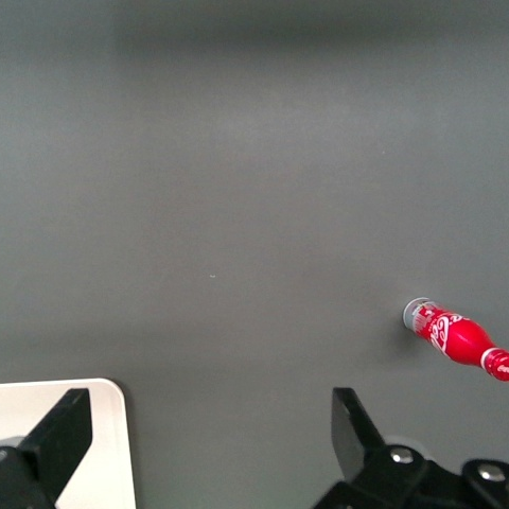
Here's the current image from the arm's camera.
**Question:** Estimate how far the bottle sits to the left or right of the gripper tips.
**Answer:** Right 26.0 cm

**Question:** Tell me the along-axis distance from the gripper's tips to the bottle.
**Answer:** 29.8 cm

